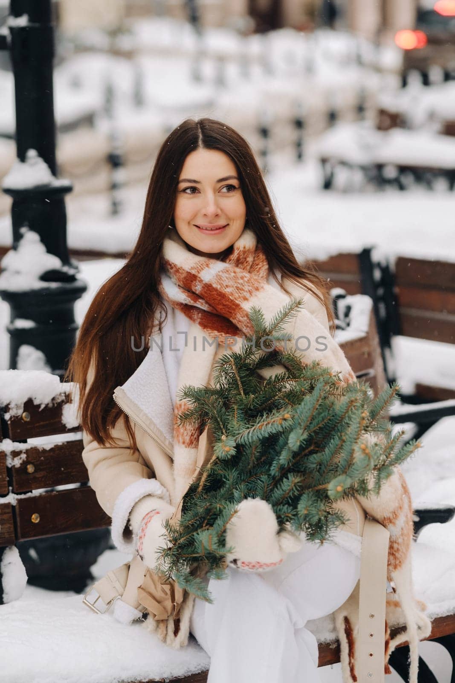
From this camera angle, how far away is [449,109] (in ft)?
48.0

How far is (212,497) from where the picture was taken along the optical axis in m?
2.03

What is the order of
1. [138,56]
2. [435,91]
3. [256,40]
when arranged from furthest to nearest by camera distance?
1. [256,40]
2. [138,56]
3. [435,91]

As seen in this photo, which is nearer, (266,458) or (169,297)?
(266,458)

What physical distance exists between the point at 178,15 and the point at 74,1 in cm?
688

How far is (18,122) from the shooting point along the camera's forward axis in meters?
3.58

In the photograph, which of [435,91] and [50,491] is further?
[435,91]

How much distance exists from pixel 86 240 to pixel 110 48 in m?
22.7

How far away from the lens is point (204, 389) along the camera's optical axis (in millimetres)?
2191

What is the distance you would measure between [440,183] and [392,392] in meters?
11.3

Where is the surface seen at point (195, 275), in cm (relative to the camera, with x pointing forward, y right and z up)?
(237, -8, 17)

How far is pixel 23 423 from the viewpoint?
2.61m

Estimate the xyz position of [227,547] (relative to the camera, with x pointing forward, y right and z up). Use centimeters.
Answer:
(191, 0, -43)

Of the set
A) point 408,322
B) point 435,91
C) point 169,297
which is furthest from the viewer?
point 435,91

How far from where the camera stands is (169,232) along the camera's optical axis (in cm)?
251

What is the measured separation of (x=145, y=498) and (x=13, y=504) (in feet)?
1.89

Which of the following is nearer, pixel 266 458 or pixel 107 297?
pixel 266 458

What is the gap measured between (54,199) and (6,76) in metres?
20.4

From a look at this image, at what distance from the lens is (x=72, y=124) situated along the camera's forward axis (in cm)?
1588

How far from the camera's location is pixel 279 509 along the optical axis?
6.44 feet

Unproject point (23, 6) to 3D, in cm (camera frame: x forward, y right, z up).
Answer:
(352, -79, 130)

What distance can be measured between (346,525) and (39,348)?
74.3 inches

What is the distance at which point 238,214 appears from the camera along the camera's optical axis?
2.48 metres
